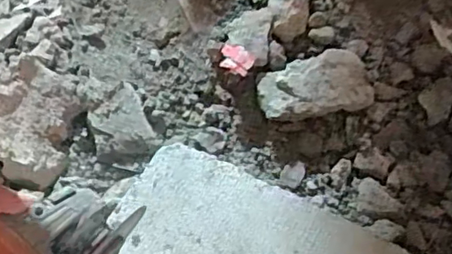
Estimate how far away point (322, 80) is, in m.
0.751
